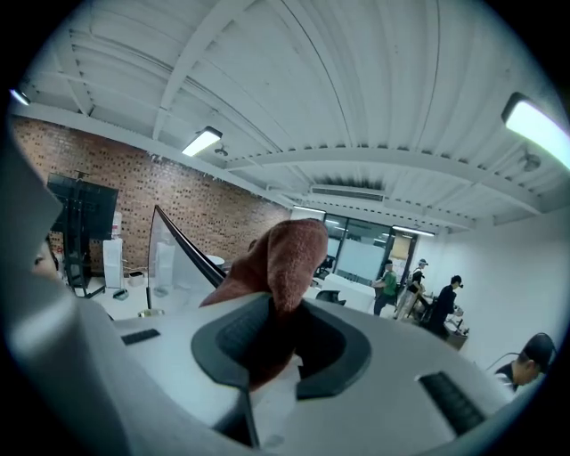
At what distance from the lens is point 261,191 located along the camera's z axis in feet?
13.656

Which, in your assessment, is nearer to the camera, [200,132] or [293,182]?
[200,132]

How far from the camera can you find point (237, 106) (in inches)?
46.07

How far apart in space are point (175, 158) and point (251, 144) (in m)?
1.610

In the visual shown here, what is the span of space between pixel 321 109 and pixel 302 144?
2.313 ft

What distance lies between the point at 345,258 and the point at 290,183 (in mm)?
3472

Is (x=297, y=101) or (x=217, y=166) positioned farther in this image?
(x=217, y=166)

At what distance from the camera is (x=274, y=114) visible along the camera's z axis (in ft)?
4.029

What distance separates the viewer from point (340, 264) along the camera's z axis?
189.36 inches

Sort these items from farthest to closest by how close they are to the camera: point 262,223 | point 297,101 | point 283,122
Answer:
point 262,223 → point 283,122 → point 297,101

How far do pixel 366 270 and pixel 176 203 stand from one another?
5.903 meters

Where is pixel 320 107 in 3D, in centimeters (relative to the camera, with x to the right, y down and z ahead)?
(36.0, -109.3, 98.8)

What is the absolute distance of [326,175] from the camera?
253.2cm

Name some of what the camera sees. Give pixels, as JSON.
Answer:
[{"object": "rust-brown cloth", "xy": [283, 253]}]

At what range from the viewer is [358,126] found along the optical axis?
41.98 inches

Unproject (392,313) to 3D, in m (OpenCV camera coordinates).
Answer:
(3.281, 2.612, 2.896)

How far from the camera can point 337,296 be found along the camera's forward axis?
4.617ft

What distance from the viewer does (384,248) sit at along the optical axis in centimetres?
402.1
